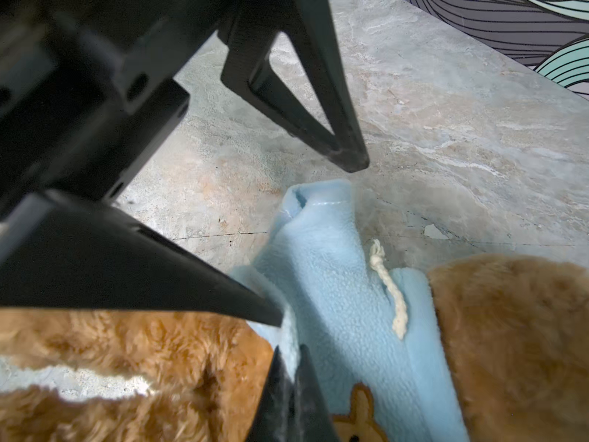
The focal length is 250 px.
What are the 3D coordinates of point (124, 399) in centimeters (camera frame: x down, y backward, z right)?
(6.6, -9.8, -6.8)

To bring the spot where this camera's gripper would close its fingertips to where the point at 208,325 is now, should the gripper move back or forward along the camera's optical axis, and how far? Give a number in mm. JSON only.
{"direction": "forward", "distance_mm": 19}

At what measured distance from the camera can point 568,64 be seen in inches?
14.32

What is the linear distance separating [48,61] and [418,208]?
10.58 inches

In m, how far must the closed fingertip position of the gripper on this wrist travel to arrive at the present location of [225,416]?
0.04

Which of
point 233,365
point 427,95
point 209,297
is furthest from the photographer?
point 427,95

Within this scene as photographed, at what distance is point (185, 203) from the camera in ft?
0.86

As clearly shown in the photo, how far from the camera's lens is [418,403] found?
0.10 m

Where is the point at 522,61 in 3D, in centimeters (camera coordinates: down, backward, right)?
(-24.5, -40.8, 37.1)

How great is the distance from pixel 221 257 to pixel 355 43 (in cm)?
40.8

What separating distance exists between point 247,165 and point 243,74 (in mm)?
184

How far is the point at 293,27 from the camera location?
7.6 centimetres

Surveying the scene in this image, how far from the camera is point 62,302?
1.86 inches

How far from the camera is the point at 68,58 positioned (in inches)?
2.07

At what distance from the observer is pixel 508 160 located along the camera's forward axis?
0.28 meters

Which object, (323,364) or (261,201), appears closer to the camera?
(323,364)

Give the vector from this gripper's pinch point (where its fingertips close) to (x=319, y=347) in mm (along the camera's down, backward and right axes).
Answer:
(2, -13, 13)

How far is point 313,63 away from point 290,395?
0.10 metres

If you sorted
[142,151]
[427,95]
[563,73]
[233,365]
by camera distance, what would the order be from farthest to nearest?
[563,73], [427,95], [233,365], [142,151]

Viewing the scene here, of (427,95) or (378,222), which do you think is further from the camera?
(427,95)

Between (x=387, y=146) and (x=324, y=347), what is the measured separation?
252 millimetres

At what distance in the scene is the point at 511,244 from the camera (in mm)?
231

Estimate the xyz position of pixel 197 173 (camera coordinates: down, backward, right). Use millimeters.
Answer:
(-51, -283, -111)

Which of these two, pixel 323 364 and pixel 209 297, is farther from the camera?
pixel 323 364

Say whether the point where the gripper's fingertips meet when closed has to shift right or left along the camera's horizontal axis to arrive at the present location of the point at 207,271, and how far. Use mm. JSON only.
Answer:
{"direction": "left", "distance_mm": 21}

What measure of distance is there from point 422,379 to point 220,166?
0.26 metres

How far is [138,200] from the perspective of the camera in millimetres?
265
